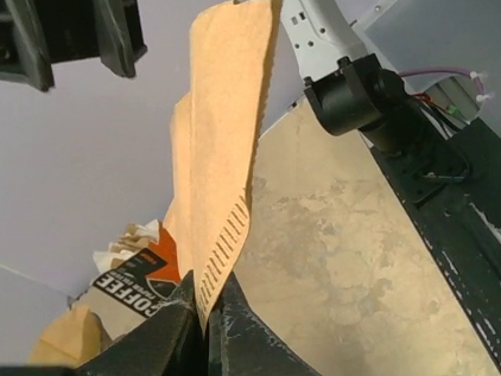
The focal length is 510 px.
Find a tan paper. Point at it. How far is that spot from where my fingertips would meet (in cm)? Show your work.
Where the fingertips would meet: pixel (212, 282), depth ~ 14.8 cm
Tan paper: pixel (233, 31), depth ~ 10.5 cm
Ahead = object depth - fingertip depth = 10.5 - 14.8 = -4.3 cm
Right of the fingertips ~ 0.7 cm
Down from the fingertips ~ -5.9 cm
Distance = sqrt(ahead**2 + right**2 + down**2) = sqrt((-4.3)**2 + 0.7**2 + (-5.9)**2) = 7.3 cm
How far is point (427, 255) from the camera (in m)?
0.53
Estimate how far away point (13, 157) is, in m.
0.89
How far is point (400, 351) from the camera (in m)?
0.50
